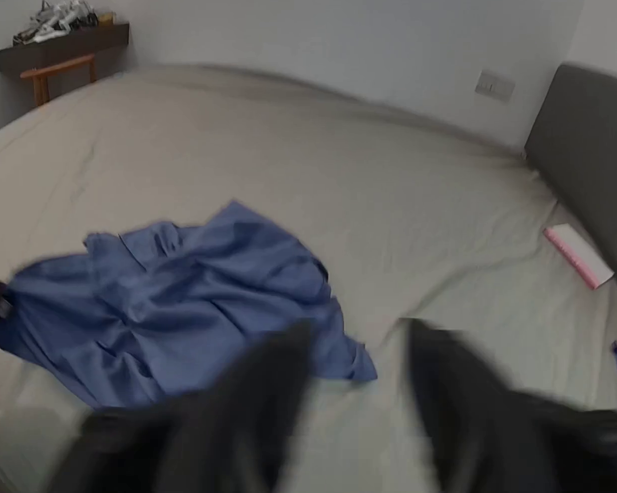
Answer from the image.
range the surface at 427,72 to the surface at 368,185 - 80.2 centimeters.
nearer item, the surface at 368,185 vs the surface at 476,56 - The surface at 368,185.
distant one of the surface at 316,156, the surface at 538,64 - The surface at 538,64.
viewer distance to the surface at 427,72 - 97.8 centimeters.
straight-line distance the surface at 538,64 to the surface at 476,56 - 30.8 centimeters.
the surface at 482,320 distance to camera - 36.4 centimeters.
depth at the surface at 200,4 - 99.8 centimeters.
